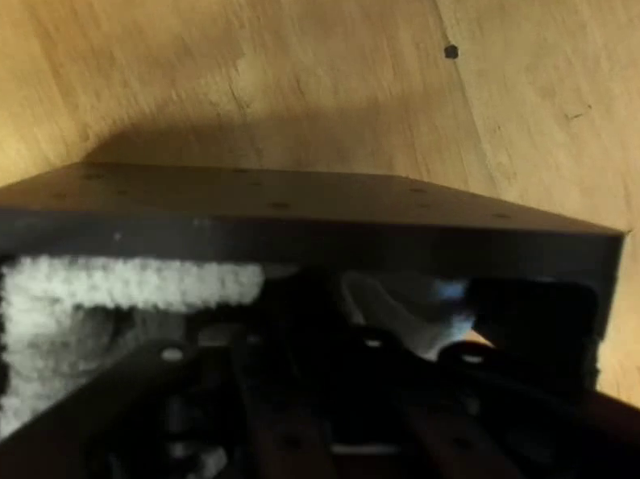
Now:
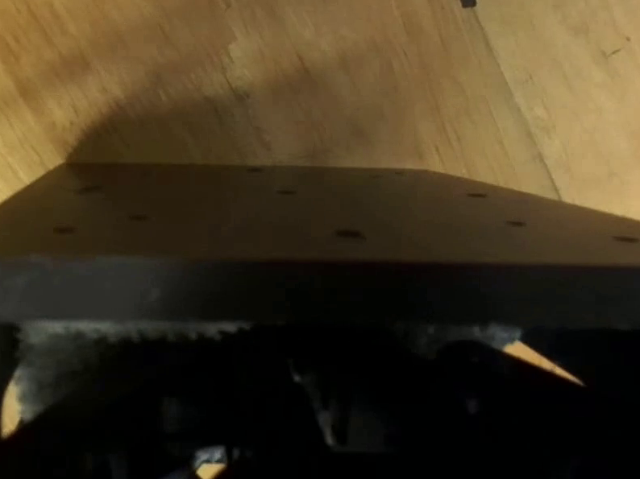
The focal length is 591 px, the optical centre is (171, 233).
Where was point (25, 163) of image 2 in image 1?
[47, 135]
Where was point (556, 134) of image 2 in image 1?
[515, 181]
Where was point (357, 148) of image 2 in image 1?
[336, 166]
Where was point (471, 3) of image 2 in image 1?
[453, 55]
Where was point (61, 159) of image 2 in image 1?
[79, 138]
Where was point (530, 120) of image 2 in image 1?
[494, 165]
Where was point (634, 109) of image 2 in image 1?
[588, 169]
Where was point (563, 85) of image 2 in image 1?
[527, 139]
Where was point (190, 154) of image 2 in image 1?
[190, 149]
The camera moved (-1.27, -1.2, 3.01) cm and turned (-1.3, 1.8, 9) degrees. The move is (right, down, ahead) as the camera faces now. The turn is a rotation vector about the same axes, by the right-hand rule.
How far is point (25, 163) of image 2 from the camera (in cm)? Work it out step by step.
Same point in image 1: (47, 135)
Lens distortion: small
Without the rotation = (47, 135) rotated by (1.3, -1.8, -9) degrees = (12, 143)
Disparity in y = 143 - 163 = -20 px
Pixels from centre = 143 - 233 = -90 px
Depth = (focal length * move down - pixels from centre * move ahead) / disparity = (591 * (-1.2) - (-90) * 3.01) / (-20) = (-709.2 - (-270.9)) / (-20) = -438.3 / (-20) = 21.9 cm
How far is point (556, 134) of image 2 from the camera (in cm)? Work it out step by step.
Same point in image 1: (515, 181)
Lens distortion: small
Without the rotation = (515, 181) rotated by (1.3, -1.8, -9) degrees = (479, 117)
Disparity in x = 479 - 556 = -77 px
Pixels from centre = 479 - 171 = 308 px
Depth = (focal length * move right - pixels from centre * move ahead) / disparity = (591 * (-1.27) - 308 * 3.01) / (-77) = (-750.57 - 927.08) / (-77) = -1677.65 / (-77) = 21.8 cm
